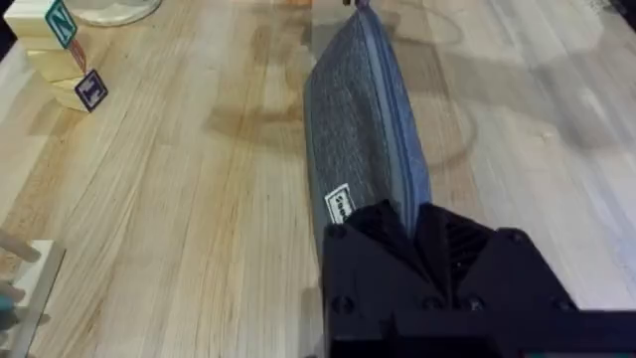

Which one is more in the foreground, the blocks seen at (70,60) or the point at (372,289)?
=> The point at (372,289)
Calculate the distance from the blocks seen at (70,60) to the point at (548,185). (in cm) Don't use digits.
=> Forty-one centimetres
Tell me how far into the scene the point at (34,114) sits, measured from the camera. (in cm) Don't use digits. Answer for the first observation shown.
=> Thirty-three centimetres
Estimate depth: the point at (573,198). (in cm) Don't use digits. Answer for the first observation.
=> Twenty-nine centimetres
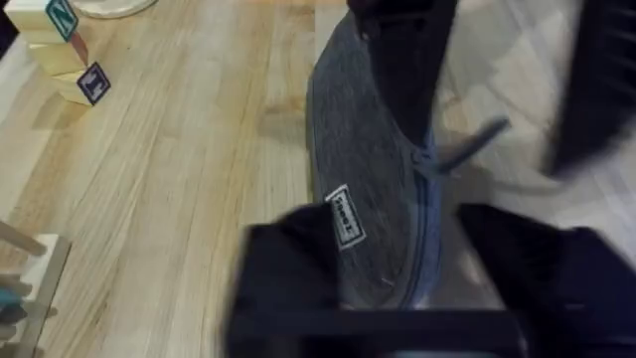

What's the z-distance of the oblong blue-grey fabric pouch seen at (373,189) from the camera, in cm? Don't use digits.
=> Twenty centimetres
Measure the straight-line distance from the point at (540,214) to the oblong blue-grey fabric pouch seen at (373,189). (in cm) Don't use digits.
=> Sixteen centimetres
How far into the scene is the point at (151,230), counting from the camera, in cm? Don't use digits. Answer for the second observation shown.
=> Twenty-seven centimetres
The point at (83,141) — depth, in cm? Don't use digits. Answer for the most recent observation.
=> Thirty-one centimetres
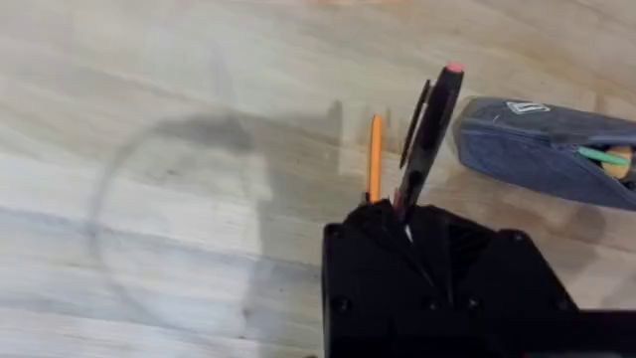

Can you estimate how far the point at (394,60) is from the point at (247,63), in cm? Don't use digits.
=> Fifteen centimetres
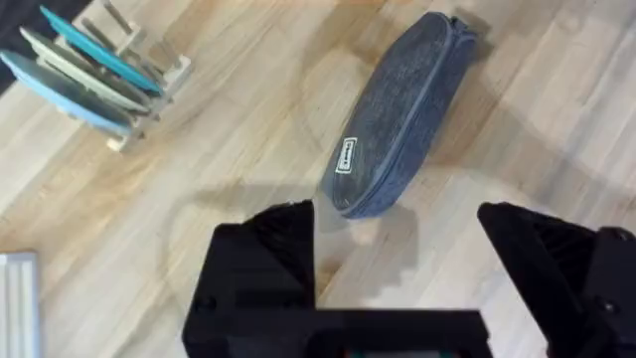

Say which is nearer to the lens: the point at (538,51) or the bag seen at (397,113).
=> The bag seen at (397,113)
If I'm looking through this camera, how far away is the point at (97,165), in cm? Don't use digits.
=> Thirty-nine centimetres
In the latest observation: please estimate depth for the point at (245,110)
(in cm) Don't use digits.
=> Forty-one centimetres
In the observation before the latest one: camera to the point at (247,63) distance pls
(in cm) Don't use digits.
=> Thirty-six centimetres
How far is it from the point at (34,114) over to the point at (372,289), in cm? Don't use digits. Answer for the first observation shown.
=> Thirty-six centimetres
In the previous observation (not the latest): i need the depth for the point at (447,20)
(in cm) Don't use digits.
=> Forty centimetres
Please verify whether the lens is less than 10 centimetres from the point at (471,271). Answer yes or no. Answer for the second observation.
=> No
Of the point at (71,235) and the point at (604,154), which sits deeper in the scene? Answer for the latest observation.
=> The point at (604,154)
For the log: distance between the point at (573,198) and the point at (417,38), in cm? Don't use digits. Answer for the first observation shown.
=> Twenty-three centimetres
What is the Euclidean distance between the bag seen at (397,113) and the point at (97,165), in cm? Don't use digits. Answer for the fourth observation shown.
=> Thirty-two centimetres
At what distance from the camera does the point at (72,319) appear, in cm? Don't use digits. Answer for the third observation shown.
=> Thirty-five centimetres
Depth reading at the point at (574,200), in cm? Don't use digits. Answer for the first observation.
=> Twenty-nine centimetres
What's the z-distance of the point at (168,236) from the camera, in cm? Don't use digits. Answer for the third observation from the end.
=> Twenty-six centimetres
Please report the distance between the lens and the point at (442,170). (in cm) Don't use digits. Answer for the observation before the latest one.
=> Forty-one centimetres
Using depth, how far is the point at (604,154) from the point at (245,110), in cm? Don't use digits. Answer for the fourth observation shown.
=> Forty-three centimetres
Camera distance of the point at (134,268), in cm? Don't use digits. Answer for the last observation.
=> Thirty-eight centimetres
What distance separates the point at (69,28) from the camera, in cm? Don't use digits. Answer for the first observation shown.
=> Twenty-nine centimetres
